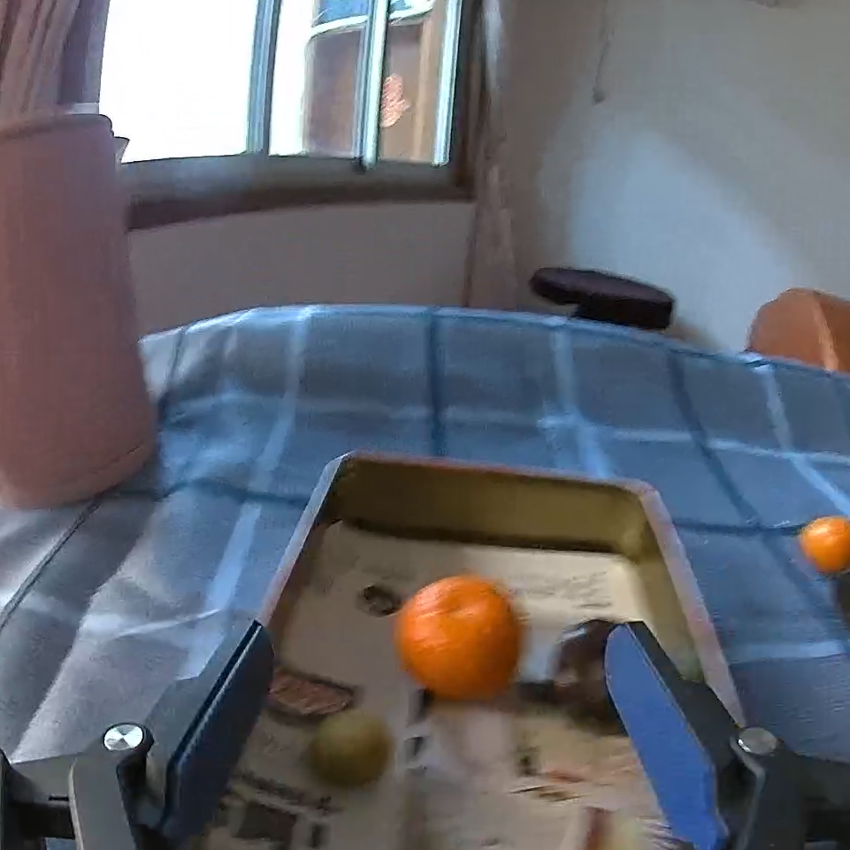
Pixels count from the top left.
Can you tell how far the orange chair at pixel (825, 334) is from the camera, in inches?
The z-distance from the camera to the orange chair at pixel (825, 334) is 44.4 inches.
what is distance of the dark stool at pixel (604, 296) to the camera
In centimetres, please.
In camera coordinates, the dark stool at pixel (604, 296) has a depth of 196.7 centimetres.
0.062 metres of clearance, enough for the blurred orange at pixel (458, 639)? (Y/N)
Y
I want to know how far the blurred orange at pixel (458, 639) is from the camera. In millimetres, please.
The estimated depth of the blurred orange at pixel (458, 639) from the camera is 178 millimetres.
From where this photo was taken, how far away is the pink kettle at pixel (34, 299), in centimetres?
In this image, the depth of the pink kettle at pixel (34, 299) is roughly 22.4 centimetres.
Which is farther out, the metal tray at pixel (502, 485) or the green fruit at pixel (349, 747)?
Of the metal tray at pixel (502, 485) and the green fruit at pixel (349, 747), the camera is farther from the metal tray.
